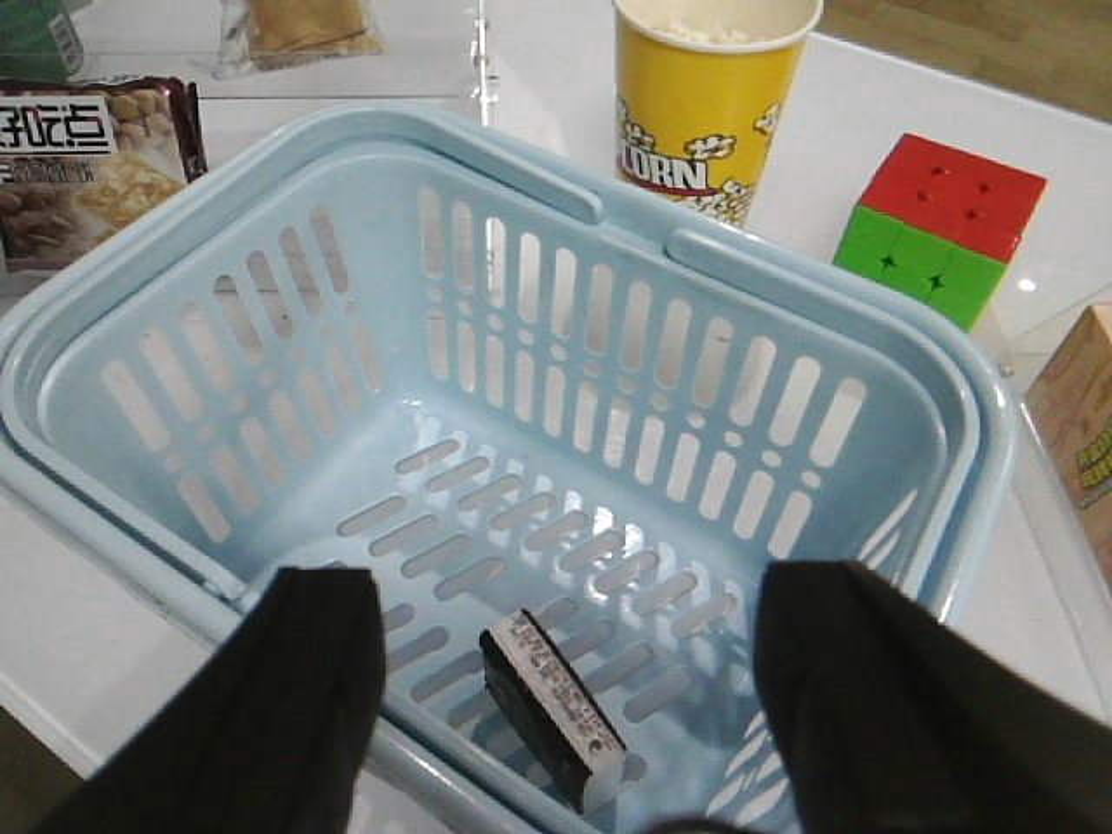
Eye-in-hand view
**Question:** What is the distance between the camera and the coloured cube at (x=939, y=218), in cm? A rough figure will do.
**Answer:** 48 centimeters

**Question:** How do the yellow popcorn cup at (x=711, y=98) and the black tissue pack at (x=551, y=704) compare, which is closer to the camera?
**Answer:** the black tissue pack

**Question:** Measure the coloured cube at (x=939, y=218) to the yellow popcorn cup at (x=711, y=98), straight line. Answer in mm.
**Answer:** 147 millimeters

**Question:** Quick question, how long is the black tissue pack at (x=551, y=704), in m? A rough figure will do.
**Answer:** 0.08 meters

